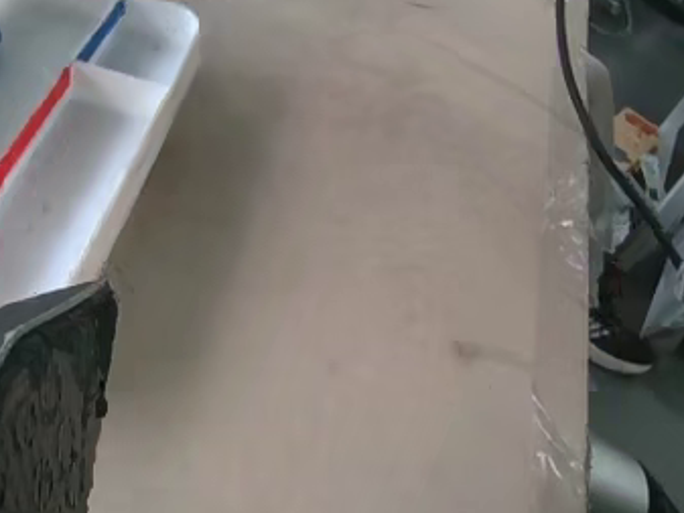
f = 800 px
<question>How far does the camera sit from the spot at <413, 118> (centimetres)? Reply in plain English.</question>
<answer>The estimated depth of the spot at <413, 118> from the camera is 36.3 centimetres.</answer>
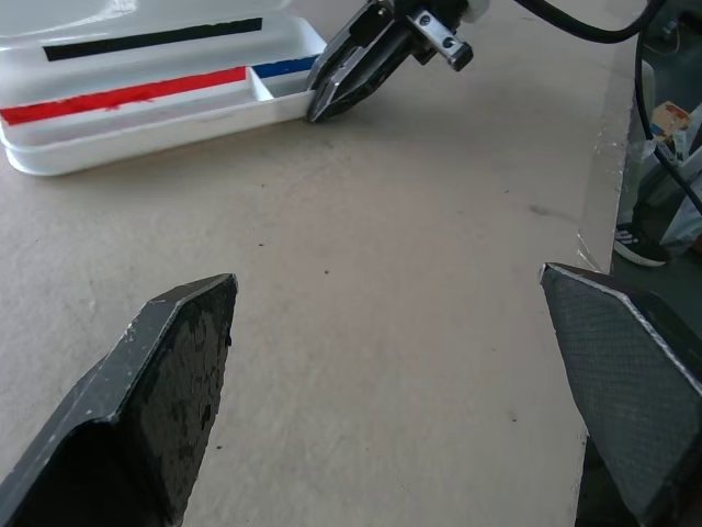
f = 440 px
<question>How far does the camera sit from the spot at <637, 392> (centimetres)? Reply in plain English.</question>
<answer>The estimated depth of the spot at <637, 392> from the camera is 6.7 centimetres.</answer>
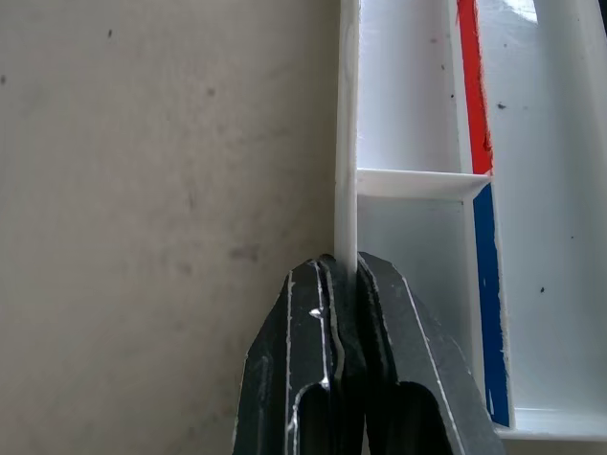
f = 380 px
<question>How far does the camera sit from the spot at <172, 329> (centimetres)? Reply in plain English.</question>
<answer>The estimated depth of the spot at <172, 329> from the camera is 9.9 centimetres.</answer>
